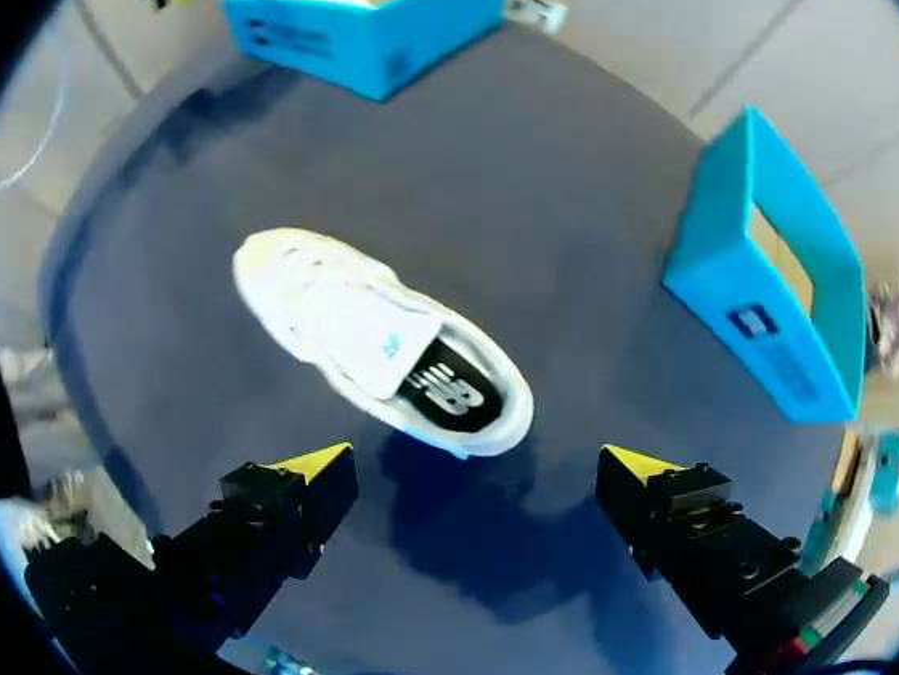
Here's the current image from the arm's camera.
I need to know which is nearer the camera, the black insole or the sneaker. the sneaker
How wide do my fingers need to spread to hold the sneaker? roughly 3.4 inches
